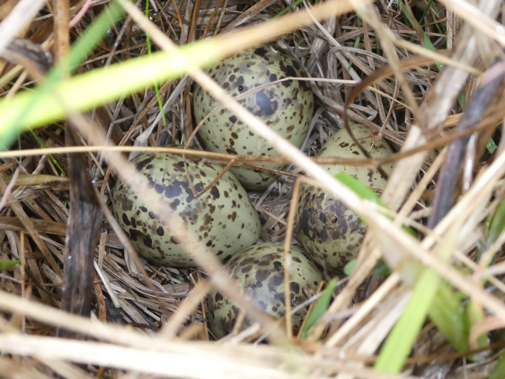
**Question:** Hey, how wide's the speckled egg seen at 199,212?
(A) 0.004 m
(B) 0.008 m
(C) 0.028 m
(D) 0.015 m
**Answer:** (C)

